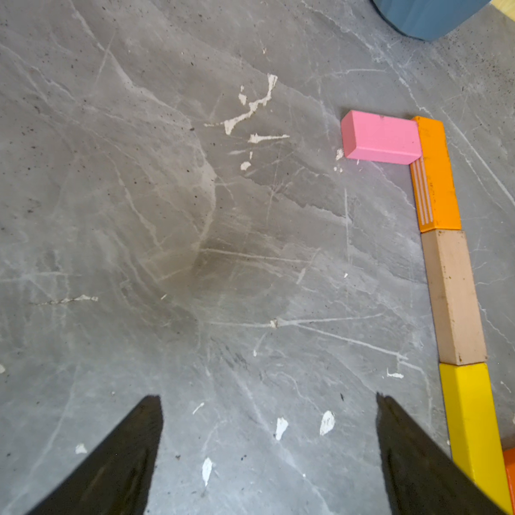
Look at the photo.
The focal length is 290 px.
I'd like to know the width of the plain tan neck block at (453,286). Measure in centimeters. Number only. 3.3
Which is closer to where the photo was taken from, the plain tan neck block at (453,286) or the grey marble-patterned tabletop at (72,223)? grey marble-patterned tabletop
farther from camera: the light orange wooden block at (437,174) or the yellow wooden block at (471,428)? light orange wooden block
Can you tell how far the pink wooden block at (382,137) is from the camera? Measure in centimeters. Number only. 21.0
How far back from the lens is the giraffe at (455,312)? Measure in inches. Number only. 7.9
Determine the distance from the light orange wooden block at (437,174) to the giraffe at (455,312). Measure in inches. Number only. 3.8
